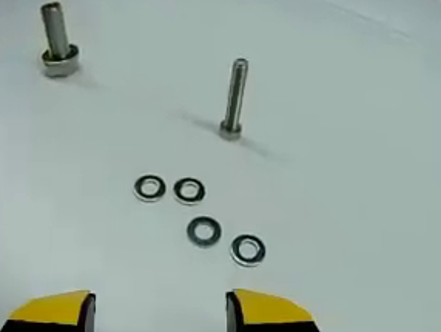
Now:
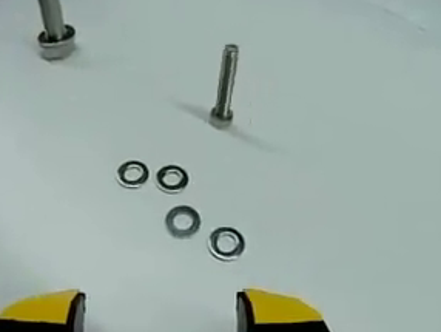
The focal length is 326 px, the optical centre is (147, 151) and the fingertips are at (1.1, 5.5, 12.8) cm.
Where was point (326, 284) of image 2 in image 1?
[334, 286]
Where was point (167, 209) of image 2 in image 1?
[187, 220]
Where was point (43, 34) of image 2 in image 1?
[48, 53]
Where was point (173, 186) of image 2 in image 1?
[191, 198]
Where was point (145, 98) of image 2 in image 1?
[154, 114]
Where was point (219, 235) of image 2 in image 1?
[241, 243]
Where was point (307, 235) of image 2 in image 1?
[320, 238]
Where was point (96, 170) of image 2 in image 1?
[107, 185]
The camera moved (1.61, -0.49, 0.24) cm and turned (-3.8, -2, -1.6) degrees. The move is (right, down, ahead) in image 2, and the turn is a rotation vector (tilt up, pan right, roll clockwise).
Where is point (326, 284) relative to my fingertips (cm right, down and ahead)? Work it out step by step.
Match in image 1: (334, 286)
Lens distortion: too large to triangulate
Depth ~ 14.6 cm
Right of the camera ~ 9.6 cm
Down from the camera ~ 7.2 cm
From the fingertips = (right, down, depth) - fingertips = (9.6, 7.2, 14.6) - (1.1, 5.5, 12.8) = (8.5, 1.7, 1.8) cm
Between the fingers? no
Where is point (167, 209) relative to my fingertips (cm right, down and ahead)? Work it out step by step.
Match in image 1: (187, 220)
Lens distortion: small
Corrected for the turn = (187, 220) rotated by (3.8, 2, 1.6) degrees = (196, 199)
Parallax in x = 196 - 167 = 29 px
Pixels from centre = 196 - 147 = 49 px
Depth = (focal length * move right - pixels from centre * move ahead) / parallax = (326 * 1.61 - 49 * 0.24) / 29 = (524.86 - 11.76) / 29 = 513.1 / 29 = 17.7 cm
Right of the camera = (x - centre x) * depth / focal length = (167 - 147) * 17.7 / 326 = 1.1 cm
Down from the camera = (y - centre y) * depth / focal length = (209 - 151) * 17.7 / 326 = 3.1 cm
From the fingertips = (right, down, depth) - fingertips = (1.1, 3.1, 17.7) - (1.1, 5.5, 12.8) = (0.0, -2.4, 4.9) cm
Between the fingers? no
